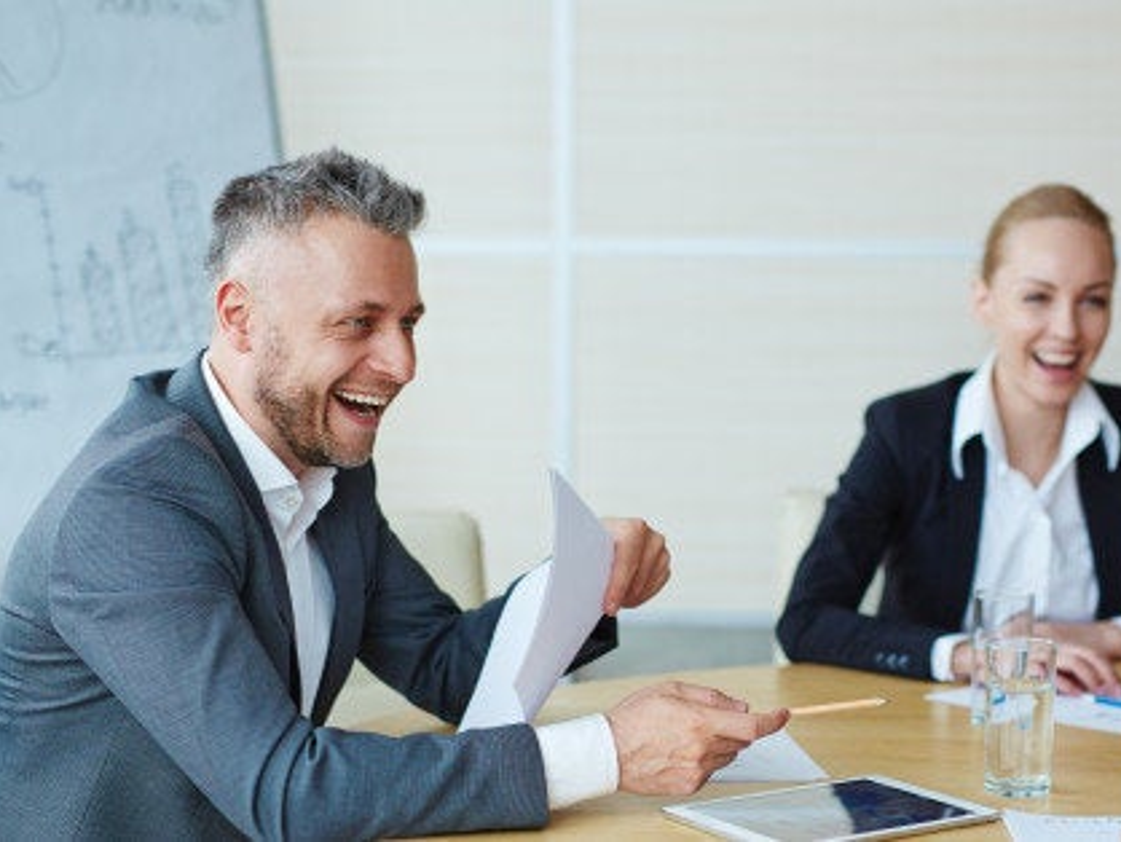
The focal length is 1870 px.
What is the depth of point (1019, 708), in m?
1.80
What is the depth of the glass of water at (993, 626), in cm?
214.8
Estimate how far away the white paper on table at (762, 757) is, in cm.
183.5
